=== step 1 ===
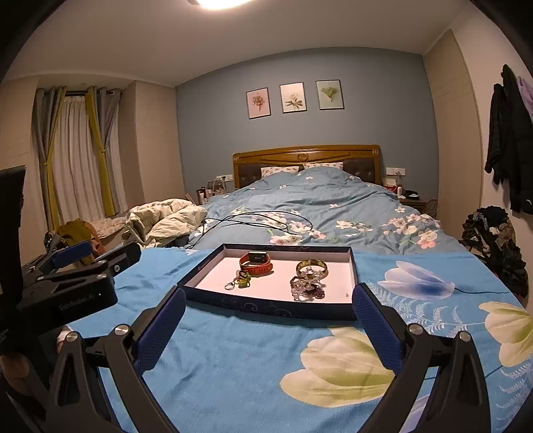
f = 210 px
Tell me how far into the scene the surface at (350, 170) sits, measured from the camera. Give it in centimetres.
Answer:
212.6
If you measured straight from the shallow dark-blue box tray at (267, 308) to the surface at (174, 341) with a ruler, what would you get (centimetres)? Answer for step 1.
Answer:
14.5
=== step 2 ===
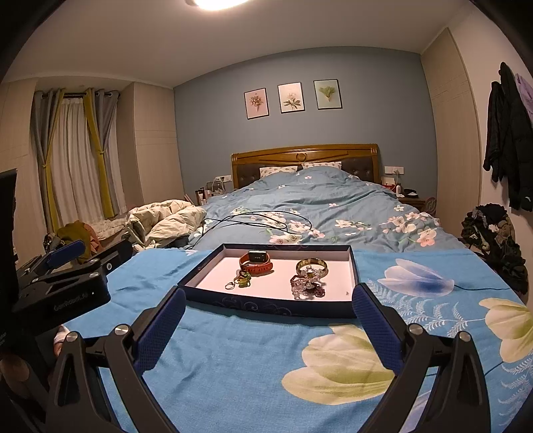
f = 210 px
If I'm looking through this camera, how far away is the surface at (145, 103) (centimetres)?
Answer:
201.3
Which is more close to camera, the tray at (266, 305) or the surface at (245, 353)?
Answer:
surface at (245, 353)
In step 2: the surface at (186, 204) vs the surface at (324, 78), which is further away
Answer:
surface at (324, 78)
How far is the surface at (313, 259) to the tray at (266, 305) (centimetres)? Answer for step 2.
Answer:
17.1
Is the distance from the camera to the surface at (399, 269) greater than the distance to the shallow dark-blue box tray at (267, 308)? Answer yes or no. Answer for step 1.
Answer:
Yes.
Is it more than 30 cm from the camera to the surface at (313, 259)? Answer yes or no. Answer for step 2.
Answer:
Yes.
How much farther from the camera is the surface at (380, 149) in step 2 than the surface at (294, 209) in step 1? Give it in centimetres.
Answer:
87.0
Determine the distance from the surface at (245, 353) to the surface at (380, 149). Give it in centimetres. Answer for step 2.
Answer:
252.0
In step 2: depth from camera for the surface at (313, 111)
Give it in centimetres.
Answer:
210.6
